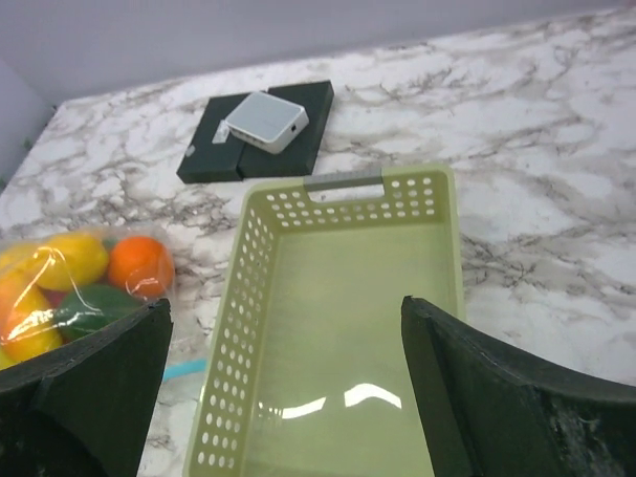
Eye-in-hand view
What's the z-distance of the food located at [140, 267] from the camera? about 46.1cm
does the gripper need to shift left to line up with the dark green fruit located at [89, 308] yes
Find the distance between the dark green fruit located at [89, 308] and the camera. about 41.9cm
